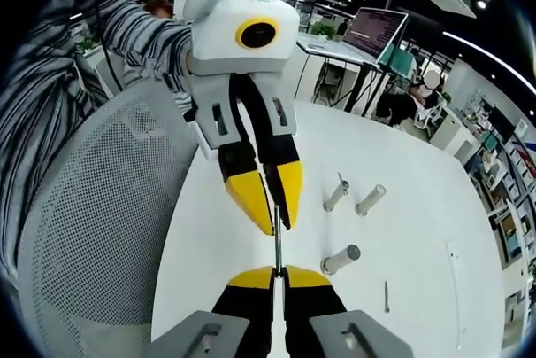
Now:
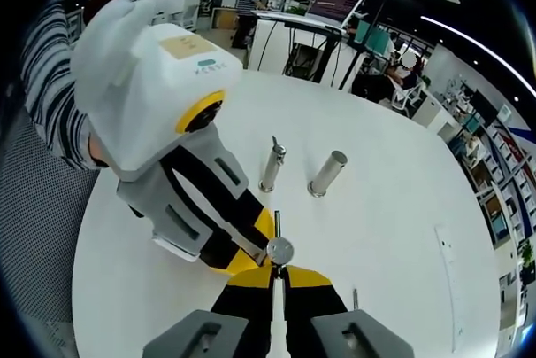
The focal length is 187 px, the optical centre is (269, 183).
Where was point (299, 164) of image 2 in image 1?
[347, 191]
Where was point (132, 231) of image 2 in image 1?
[226, 240]
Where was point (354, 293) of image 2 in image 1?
[384, 286]
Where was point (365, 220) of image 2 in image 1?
[393, 234]
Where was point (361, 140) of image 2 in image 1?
[390, 170]
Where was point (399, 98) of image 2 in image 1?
[421, 118]
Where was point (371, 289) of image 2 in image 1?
[396, 284]
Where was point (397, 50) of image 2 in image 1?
[419, 66]
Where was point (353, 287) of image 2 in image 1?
[383, 282]
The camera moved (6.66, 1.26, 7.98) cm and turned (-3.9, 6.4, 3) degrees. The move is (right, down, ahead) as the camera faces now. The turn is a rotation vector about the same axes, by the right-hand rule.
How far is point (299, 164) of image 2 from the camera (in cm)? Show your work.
Same point in image 1: (347, 191)
Lens distortion: too large to triangulate
Depth ≈ 26.1 cm
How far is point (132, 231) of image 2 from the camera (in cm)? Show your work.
Same point in image 1: (226, 240)
Lens distortion: too large to triangulate
Depth ≈ 15.5 cm
